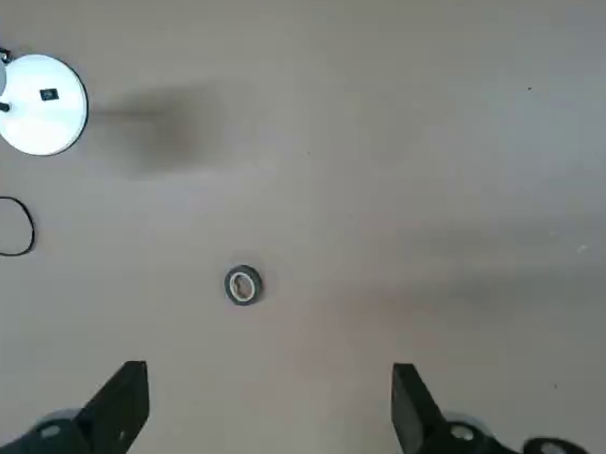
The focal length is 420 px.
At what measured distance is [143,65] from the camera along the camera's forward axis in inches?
22.59

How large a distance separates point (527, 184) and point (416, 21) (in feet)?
0.848

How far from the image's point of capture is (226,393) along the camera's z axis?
1.976ft

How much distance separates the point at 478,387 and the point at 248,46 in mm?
568

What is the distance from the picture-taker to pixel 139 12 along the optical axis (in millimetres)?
568

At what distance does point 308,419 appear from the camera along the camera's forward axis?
597 mm

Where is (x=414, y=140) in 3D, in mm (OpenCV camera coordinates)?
(148, -115, 557)

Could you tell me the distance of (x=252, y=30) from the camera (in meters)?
0.560

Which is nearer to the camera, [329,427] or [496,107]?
[496,107]

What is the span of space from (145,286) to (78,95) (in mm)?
286

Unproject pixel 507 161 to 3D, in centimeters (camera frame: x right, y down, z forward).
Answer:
(26.9, -8.6, 55.2)

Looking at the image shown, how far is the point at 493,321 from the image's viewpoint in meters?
0.569

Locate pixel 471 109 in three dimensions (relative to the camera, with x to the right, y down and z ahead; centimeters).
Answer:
(22.2, -15.4, 54.9)

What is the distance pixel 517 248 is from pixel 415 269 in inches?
5.46

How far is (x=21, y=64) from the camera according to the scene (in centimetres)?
56.7

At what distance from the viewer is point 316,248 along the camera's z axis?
0.577 m

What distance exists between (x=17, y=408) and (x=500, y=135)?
817mm

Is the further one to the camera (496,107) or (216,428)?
(216,428)

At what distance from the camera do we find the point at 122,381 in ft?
0.399

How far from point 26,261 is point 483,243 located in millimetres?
661
